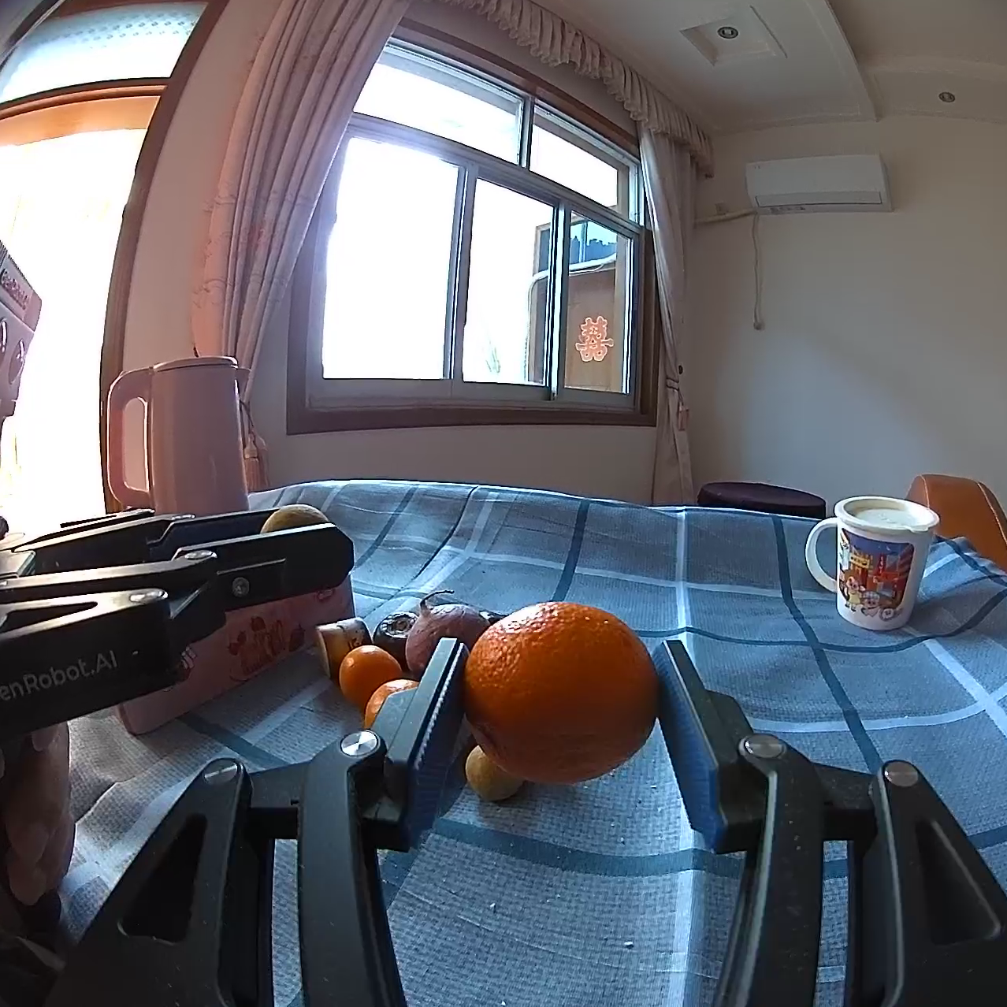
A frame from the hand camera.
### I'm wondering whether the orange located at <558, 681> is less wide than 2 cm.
No

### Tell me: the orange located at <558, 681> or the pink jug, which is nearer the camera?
Going with the orange.

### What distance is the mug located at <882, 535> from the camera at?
Roughly 31.3 cm.

